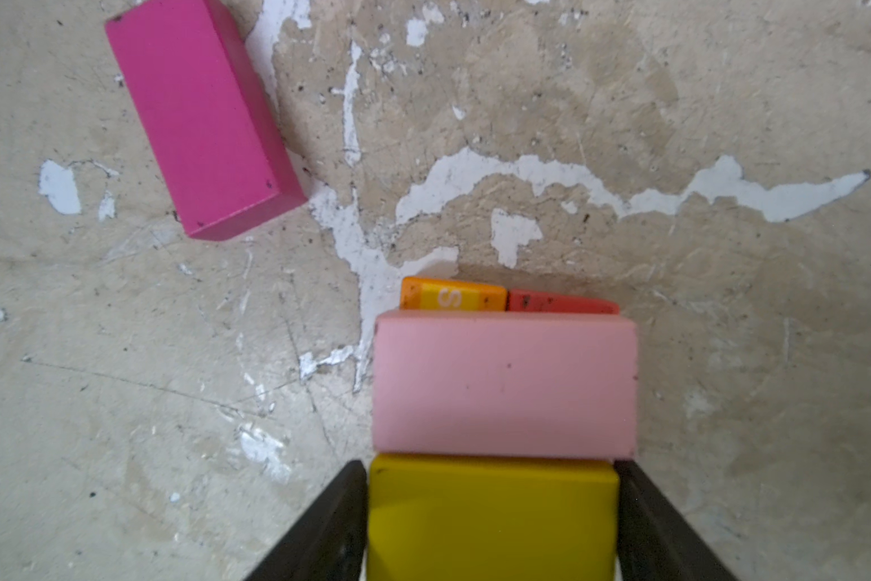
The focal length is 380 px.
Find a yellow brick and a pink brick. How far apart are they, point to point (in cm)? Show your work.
Yellow brick: at (491, 528), depth ≈ 8.5 cm
Pink brick: at (504, 387), depth ≈ 8.6 cm
Difference across the image ≈ 2.9 cm
Depth difference = 8.6 - 8.5 = 0.1 cm
Distance = √(difference across the image² + depth difference²) = √(2.9² + 0.1²) = 2.9 cm
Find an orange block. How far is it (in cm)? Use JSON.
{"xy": [453, 298], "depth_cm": 10.2}
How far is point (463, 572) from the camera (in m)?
0.085
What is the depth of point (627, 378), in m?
0.086
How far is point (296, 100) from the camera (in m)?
0.117
